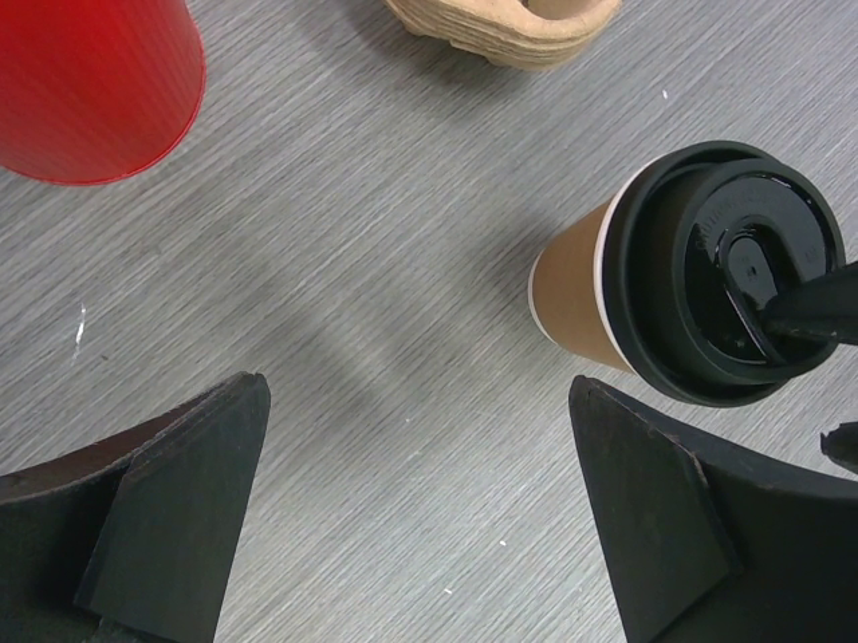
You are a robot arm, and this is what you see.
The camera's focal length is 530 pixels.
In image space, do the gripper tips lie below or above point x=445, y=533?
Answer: In the image, the gripper tips are above point x=445, y=533.
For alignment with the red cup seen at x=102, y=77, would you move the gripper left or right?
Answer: I'd say left.
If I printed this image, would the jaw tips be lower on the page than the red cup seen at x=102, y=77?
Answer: Yes.
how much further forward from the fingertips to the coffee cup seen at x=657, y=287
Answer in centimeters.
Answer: Approximately 2.9 centimeters.
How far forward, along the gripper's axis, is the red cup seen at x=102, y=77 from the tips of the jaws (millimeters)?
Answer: The red cup seen at x=102, y=77 is 83 millimeters ahead.
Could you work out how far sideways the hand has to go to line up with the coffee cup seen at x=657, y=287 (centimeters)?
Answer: Roughly 7.3 centimeters to the right for the coffee cup seen at x=657, y=287.
